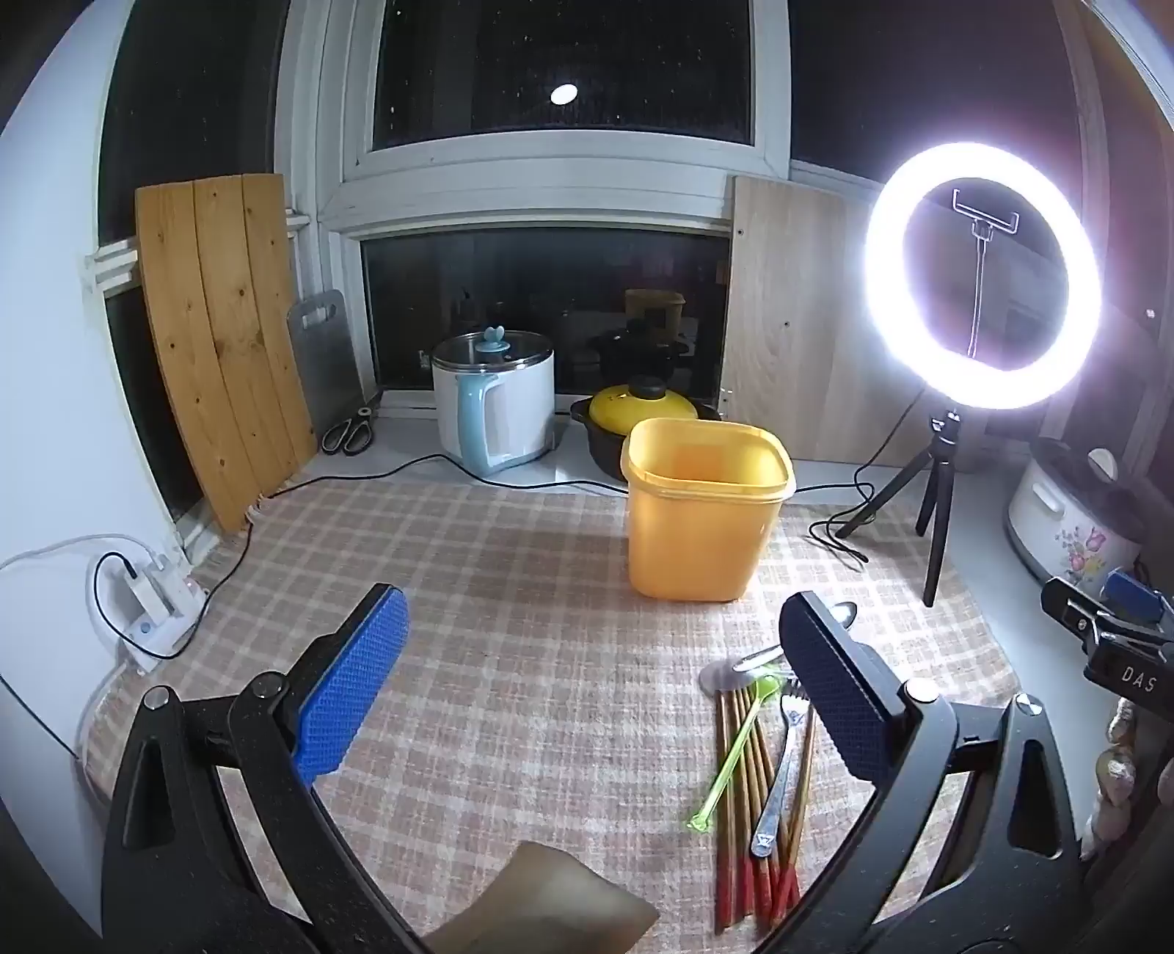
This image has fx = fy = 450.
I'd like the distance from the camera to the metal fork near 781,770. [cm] 25.4 centimeters
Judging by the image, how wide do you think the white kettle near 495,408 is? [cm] 15.9 centimeters
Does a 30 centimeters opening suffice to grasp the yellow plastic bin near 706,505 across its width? Yes
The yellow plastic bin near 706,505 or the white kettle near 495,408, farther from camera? The white kettle
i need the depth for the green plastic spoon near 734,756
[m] 0.262 meters
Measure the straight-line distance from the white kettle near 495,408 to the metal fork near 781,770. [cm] 48.6 centimeters
